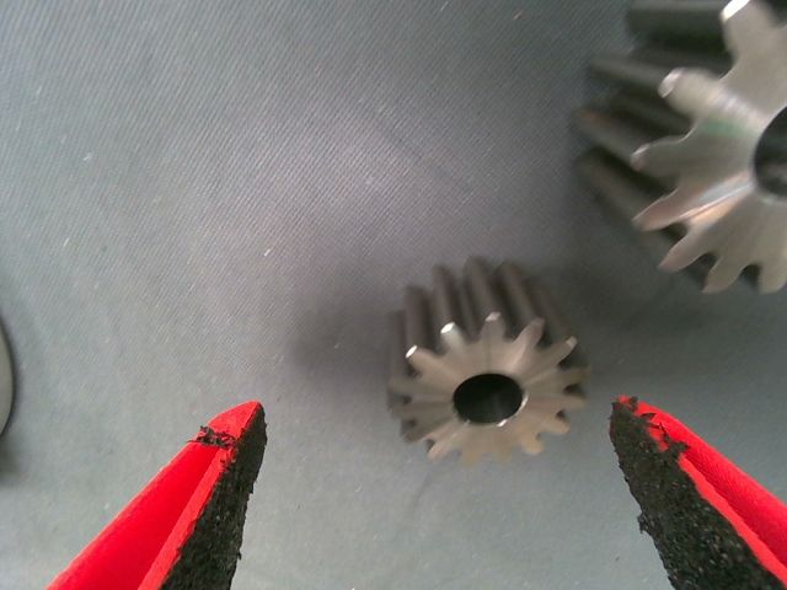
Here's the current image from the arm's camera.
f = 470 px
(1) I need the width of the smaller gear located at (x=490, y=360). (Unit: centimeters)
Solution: 4.1
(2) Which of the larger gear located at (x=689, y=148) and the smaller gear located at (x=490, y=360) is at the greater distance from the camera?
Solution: smaller gear
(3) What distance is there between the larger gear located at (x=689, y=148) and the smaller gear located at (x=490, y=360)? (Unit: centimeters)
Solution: 5.1
